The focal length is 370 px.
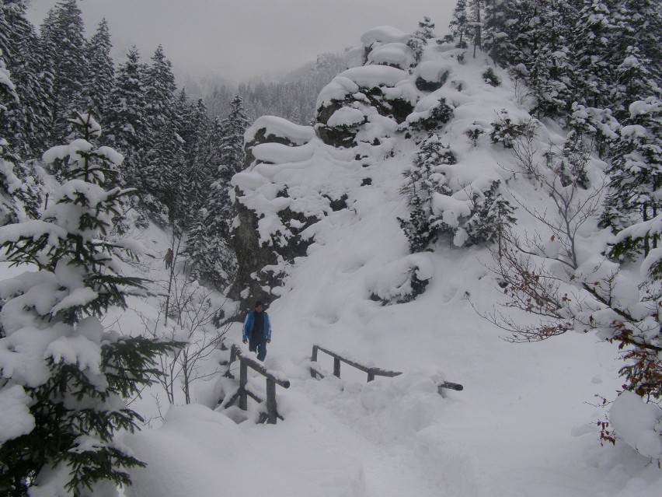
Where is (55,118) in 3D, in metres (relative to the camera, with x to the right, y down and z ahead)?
(-23.07, -10.87, 31.09)

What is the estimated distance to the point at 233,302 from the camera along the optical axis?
22.3 meters

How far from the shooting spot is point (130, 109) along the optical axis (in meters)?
28.7

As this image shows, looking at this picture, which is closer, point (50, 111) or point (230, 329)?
point (230, 329)

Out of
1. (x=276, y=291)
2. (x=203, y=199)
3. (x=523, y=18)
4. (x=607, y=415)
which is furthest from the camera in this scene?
(x=203, y=199)

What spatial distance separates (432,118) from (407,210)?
21.4 feet

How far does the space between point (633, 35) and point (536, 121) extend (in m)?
12.6

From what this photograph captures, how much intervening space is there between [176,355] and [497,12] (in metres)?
31.7

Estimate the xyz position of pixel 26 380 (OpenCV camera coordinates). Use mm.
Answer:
(-2082, 902, 2535)

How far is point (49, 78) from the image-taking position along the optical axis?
90.9 feet

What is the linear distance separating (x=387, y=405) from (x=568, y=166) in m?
13.6

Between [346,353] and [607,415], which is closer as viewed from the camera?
[607,415]

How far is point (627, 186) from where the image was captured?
13172 mm

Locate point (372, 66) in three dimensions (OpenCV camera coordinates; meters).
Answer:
(2.57, -11.26, 22.98)

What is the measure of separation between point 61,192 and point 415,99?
22.4 m

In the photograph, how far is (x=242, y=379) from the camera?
25.4 ft

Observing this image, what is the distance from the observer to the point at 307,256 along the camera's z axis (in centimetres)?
1912

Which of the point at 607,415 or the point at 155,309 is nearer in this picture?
the point at 607,415

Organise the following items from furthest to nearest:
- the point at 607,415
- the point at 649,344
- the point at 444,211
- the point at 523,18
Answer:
the point at 523,18, the point at 444,211, the point at 607,415, the point at 649,344

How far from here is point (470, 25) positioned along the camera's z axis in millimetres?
24250

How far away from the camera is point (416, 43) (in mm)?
24141

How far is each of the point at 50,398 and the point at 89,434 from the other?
410 mm

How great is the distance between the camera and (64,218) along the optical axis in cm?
299
